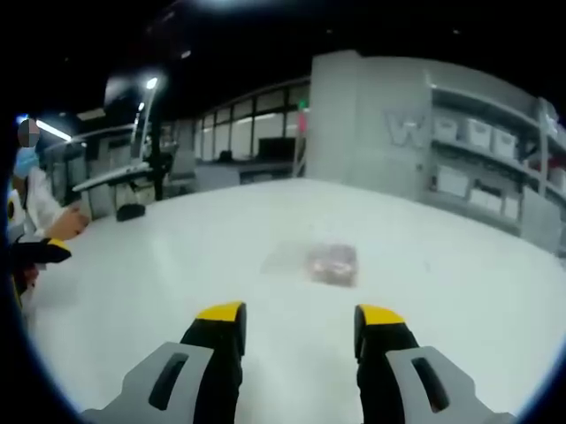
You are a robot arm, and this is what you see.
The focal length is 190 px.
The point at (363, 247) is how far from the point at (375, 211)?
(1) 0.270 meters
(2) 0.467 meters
1
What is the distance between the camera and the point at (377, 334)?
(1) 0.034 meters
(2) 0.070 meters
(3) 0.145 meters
2
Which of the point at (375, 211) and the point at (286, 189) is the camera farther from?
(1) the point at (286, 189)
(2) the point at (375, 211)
1
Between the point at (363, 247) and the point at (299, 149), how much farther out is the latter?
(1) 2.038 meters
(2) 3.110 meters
2
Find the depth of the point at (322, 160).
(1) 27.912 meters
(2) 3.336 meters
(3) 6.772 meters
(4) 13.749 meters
2
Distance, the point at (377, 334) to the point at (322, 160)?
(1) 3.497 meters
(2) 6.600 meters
1
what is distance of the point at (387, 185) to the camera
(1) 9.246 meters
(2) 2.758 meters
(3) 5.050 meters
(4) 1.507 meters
2
